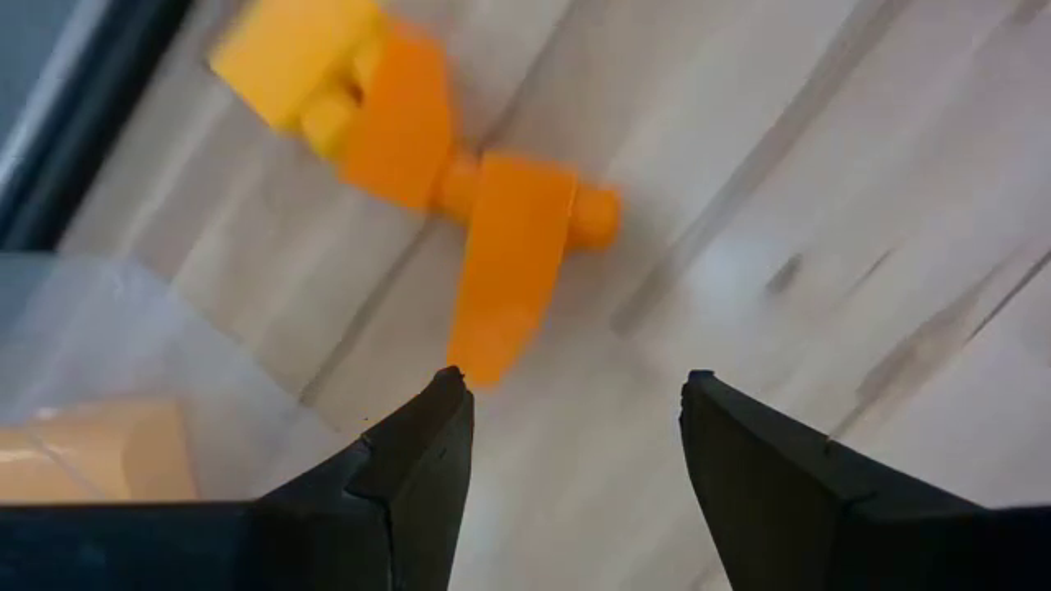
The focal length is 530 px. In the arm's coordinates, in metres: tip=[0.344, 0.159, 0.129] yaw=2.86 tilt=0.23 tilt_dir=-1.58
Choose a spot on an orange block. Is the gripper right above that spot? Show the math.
Orange block: pixel (527, 189)
Where the gripper would land: (572, 303)
Gap right in the image ~ -0.018 m
Gap up in the image ~ 0.049 m
Image right, in the arm's axes = (cos(yaw), sin(yaw)) = (cos(2.86), sin(2.86)) = (-0.961, 0.278)
Image up, in the arm's axes = (-sin(yaw), cos(yaw)) = (-0.278, -0.961)
Move = gap right * image right + gap up * image up = -0.018 * (-0.961, 0.278) + 0.049 * (-0.278, -0.961) = (0.004, -0.052) m
Goal = tip + move = (0.344, 0.159) + (0.004, -0.052) = (0.348, 0.107) m
Distance to move = sqrt(0.004**2 + (-0.052)**2) = 0.052 m
Lined up (within 0.02 m)? 0.052 >= 0.02, so no
